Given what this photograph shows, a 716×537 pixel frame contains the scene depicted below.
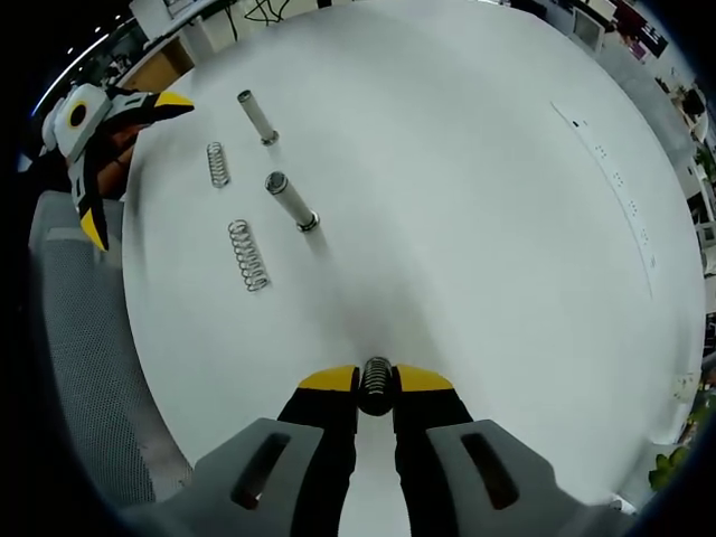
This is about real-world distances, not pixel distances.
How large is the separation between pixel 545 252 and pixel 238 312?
232 millimetres

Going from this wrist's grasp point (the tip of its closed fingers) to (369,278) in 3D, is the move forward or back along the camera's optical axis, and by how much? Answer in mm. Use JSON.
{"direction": "forward", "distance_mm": 23}

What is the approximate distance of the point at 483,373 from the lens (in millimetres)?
132

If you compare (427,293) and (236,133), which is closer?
(427,293)

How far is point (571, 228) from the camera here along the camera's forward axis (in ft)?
0.486

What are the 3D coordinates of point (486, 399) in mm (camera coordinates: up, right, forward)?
(-93, 80, 128)

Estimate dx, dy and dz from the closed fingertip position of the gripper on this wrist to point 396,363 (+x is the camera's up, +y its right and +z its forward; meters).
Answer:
(0.000, 0.014, 0.012)

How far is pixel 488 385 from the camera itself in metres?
0.130

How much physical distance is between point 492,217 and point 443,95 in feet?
0.439

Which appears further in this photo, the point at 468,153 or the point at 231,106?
the point at 231,106

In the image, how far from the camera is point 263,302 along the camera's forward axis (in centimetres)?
14.9

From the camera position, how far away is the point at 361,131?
17.3cm

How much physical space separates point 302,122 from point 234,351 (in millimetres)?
196

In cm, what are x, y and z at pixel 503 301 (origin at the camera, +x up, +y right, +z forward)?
(-2.6, 9.2, 14.1)

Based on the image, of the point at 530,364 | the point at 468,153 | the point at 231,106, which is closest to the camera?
the point at 530,364

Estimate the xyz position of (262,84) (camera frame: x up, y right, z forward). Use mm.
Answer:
(211, -125, 200)

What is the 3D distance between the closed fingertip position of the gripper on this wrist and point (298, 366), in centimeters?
5.2

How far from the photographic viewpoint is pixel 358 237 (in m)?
0.154

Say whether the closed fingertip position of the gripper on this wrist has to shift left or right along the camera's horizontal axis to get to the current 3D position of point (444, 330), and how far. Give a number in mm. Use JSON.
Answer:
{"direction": "right", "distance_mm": 44}

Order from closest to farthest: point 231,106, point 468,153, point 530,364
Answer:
point 530,364 < point 468,153 < point 231,106

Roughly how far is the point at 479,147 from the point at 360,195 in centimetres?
11.0

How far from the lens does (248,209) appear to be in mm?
164

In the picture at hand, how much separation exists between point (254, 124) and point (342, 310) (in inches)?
6.34

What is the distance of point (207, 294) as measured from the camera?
15.2 cm

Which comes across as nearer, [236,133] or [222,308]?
[222,308]

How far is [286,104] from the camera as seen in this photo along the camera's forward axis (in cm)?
18.7

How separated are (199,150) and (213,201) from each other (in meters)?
0.083
